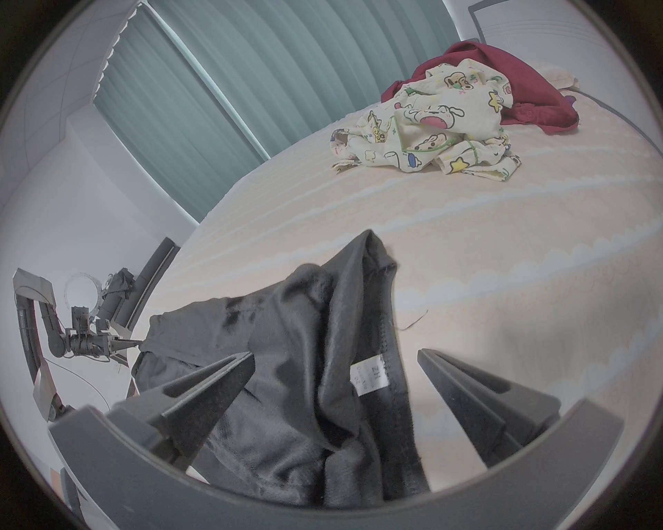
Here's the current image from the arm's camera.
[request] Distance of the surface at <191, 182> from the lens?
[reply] 1.637 metres
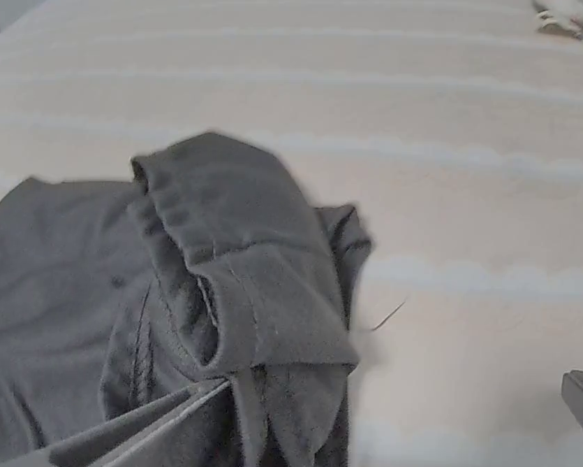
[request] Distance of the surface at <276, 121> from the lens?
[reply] 0.253 metres
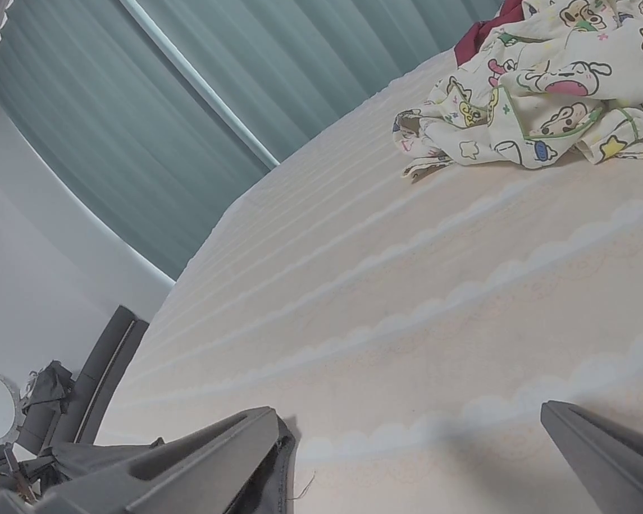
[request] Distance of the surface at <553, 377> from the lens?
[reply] 0.099 metres
